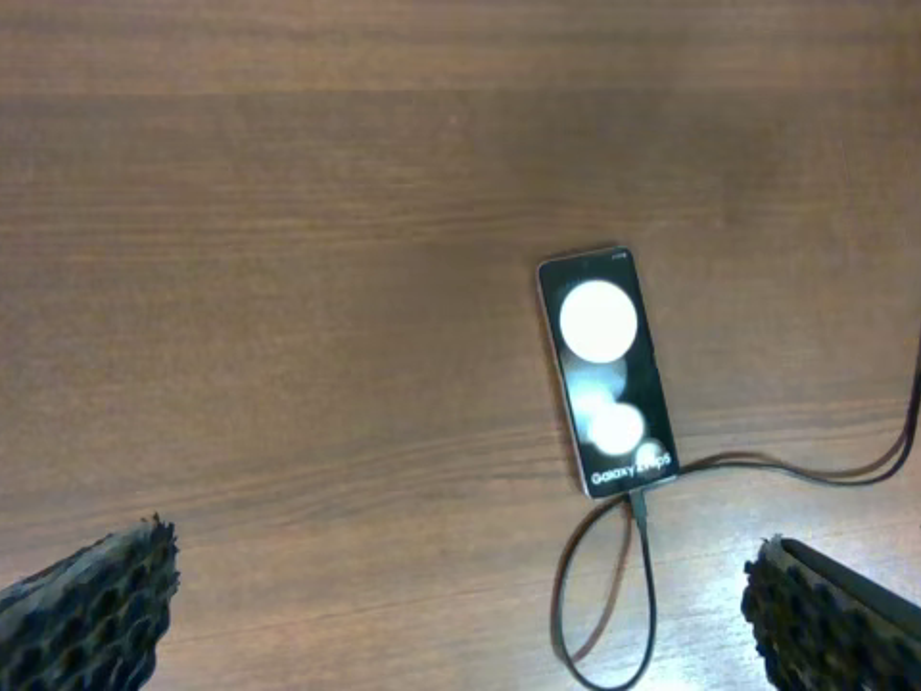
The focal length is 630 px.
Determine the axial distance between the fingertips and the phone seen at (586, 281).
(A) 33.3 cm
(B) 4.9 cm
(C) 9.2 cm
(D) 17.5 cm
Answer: A
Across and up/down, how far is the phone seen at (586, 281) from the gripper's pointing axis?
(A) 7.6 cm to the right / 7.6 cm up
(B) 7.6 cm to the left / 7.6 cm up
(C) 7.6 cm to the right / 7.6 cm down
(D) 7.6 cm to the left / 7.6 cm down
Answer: C
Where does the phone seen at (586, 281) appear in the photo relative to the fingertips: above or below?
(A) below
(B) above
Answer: B
